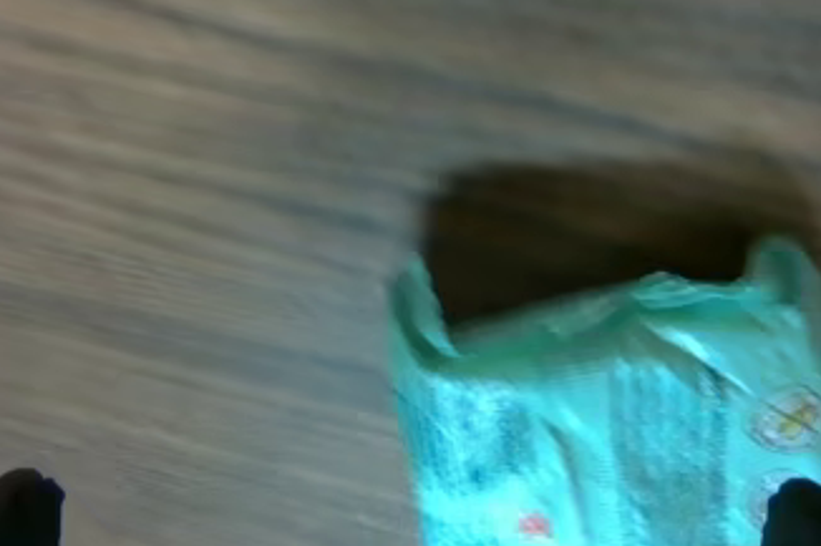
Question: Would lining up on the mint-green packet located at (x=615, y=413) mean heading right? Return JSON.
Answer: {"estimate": true}

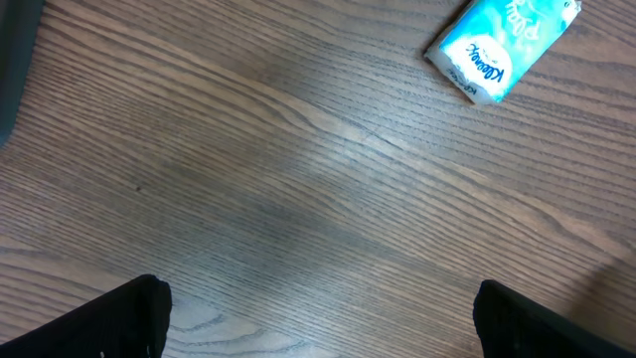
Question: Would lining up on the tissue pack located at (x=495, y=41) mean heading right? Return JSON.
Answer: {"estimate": true}

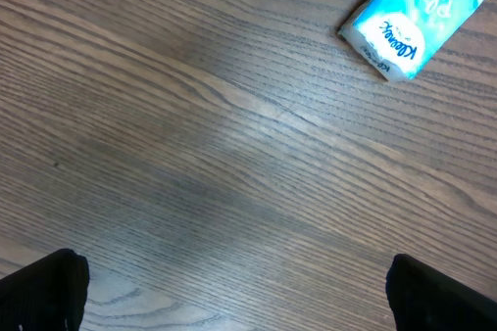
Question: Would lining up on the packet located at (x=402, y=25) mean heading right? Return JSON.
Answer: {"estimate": true}

